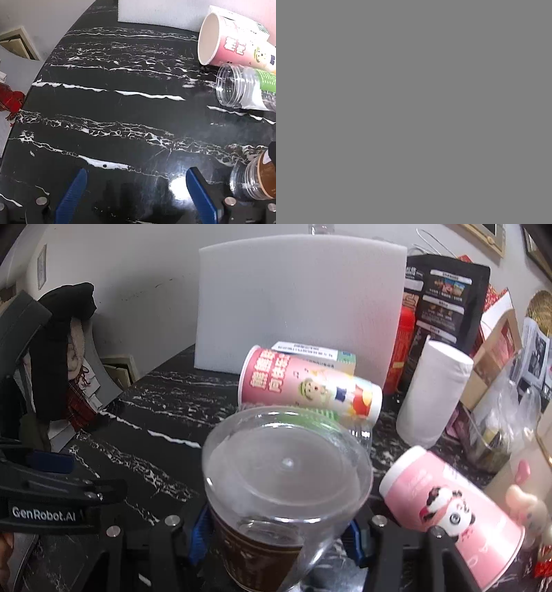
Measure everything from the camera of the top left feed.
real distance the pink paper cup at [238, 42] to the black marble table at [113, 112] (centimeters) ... 19.7
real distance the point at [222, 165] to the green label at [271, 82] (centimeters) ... 12.9
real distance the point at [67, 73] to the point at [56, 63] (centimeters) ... 4.3
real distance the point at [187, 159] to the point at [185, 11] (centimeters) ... 26.9
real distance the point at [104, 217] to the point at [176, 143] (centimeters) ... 11.8
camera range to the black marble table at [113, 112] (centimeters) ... 20.1
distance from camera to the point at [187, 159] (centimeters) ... 17.1
